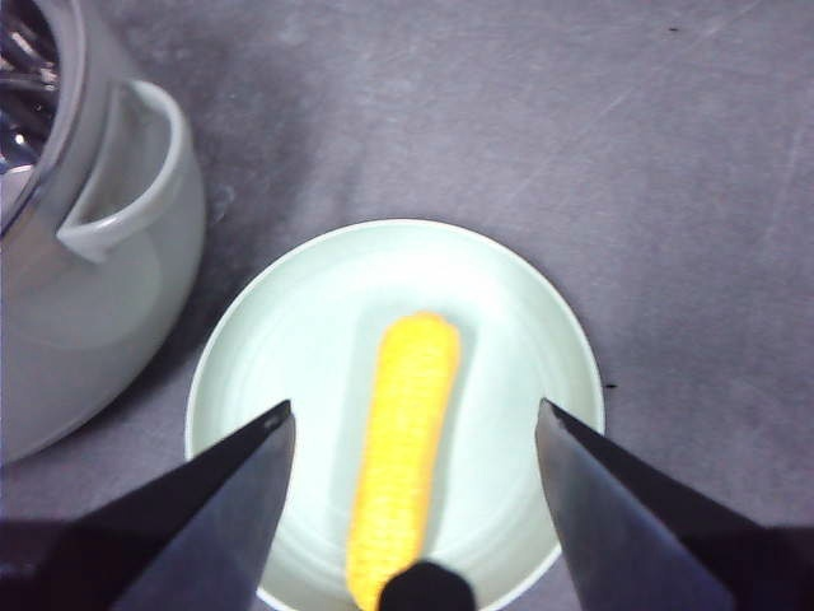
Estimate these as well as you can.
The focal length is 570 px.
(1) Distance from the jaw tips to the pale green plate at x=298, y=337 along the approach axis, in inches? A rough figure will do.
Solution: approximately 7 in
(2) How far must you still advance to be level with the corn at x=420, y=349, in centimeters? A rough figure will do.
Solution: approximately 13 cm
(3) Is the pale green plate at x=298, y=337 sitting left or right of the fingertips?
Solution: left
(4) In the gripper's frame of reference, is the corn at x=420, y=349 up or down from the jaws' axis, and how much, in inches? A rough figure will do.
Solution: 2 in down
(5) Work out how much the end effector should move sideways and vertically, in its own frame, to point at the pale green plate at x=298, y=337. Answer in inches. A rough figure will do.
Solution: 3 in left / 2 in down
